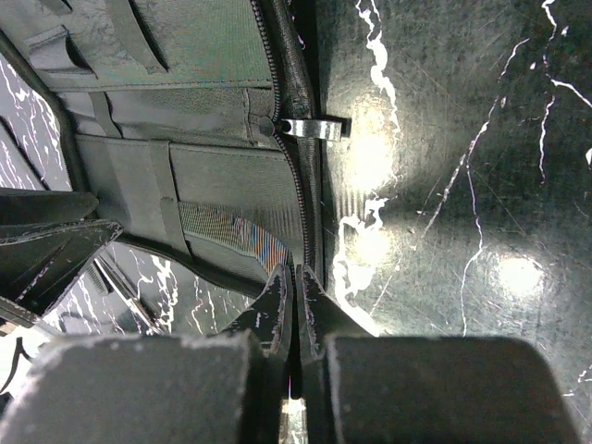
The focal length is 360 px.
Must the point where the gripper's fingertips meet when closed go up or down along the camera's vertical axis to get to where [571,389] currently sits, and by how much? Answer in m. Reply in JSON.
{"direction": "down", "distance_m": 0.049}

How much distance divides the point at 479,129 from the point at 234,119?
4.31 inches

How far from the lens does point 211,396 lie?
0.100ft

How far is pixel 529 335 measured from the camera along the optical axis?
15.1 centimetres

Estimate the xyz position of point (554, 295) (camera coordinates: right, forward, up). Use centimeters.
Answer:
(9.9, 13.9, -2.7)

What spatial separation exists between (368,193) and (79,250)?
0.662ft

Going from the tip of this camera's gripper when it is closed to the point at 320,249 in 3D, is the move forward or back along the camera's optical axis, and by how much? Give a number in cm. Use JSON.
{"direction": "forward", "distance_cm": 3.9}

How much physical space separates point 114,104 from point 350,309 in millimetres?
191

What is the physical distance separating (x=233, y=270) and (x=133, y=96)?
120 mm

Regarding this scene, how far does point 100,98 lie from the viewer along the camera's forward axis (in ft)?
0.758

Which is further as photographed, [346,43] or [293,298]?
[346,43]

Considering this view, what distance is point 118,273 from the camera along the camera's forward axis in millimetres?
336

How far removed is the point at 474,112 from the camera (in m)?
0.131

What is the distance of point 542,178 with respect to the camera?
12.7 centimetres

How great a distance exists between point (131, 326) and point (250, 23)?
1.063ft

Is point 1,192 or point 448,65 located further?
point 1,192

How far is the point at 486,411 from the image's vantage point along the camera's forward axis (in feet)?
0.096

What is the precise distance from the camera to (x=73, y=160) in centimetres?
27.8

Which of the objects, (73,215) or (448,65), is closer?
(448,65)

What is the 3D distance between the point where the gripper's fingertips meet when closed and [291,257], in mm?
45

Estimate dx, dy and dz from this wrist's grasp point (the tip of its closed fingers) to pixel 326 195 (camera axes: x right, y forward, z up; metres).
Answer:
(0.015, 0.030, 0.034)

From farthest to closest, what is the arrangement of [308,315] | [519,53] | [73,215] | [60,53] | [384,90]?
[73,215]
[60,53]
[384,90]
[519,53]
[308,315]

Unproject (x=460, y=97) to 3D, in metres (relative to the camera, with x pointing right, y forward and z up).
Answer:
(0.059, 0.132, 0.047)

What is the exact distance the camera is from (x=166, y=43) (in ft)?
0.563

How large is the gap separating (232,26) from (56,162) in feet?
0.833

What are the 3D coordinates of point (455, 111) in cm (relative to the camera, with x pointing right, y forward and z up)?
(5.8, 13.4, 4.3)

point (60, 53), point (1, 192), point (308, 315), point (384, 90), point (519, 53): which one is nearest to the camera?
point (308, 315)
